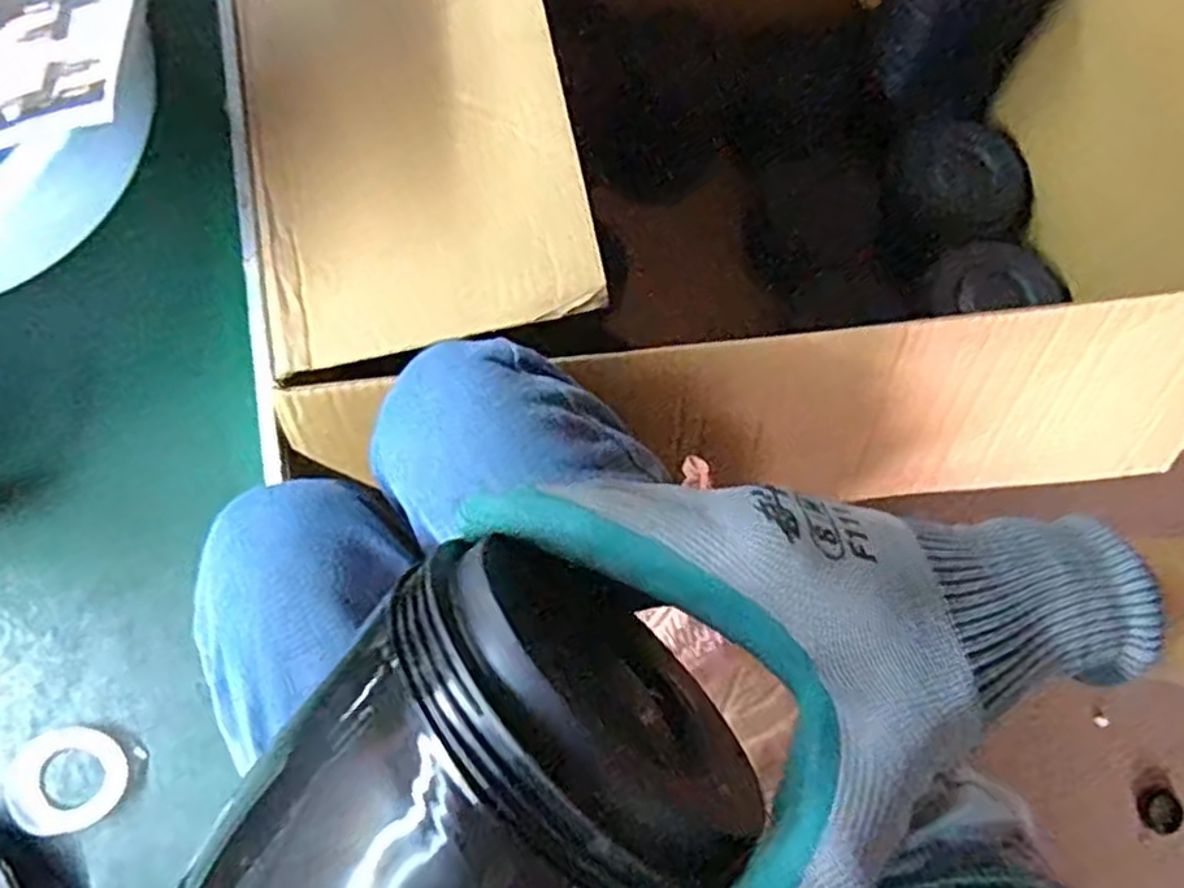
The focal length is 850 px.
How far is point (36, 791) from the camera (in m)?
0.477
